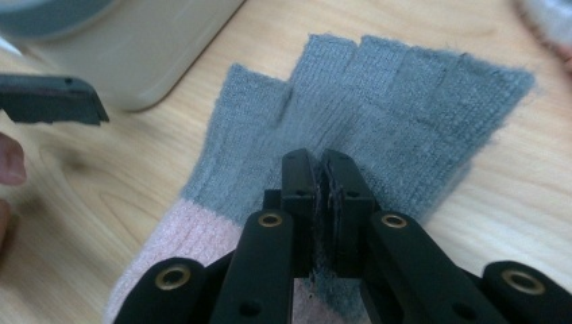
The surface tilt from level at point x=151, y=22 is 85 degrees.
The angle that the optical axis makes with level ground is 64 degrees.
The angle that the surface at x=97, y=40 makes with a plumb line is 10 degrees.
